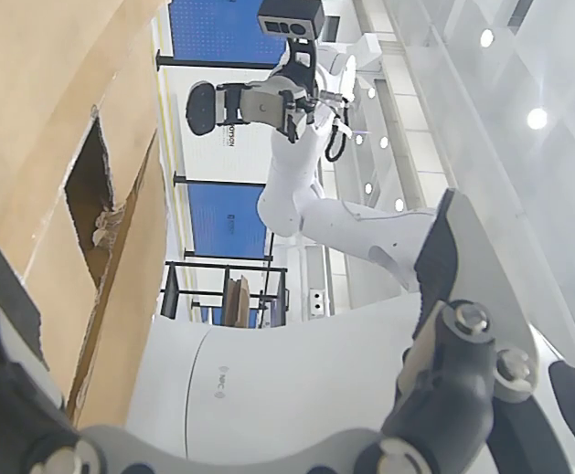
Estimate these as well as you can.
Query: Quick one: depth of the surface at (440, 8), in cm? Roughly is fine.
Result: 663 cm
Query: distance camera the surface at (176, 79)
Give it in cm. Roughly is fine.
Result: 342 cm
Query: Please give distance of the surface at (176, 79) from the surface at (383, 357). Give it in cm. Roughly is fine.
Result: 338 cm
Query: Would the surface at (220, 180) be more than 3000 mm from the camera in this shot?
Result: yes
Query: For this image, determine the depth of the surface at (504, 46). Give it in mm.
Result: 5809 mm
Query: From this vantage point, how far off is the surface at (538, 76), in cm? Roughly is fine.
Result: 546 cm
